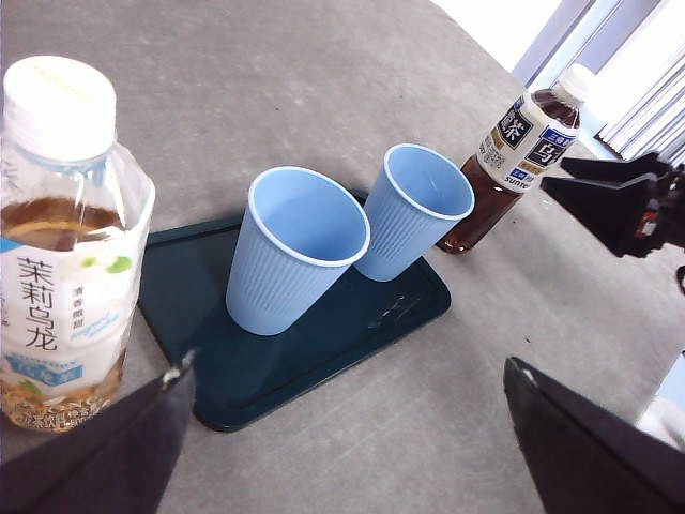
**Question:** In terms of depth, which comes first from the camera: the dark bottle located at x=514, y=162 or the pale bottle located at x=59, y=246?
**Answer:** The pale bottle

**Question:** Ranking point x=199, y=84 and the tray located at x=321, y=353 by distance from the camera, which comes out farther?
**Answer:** Point x=199, y=84

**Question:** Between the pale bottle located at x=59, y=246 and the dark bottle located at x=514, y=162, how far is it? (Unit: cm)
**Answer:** 38.6 centimetres

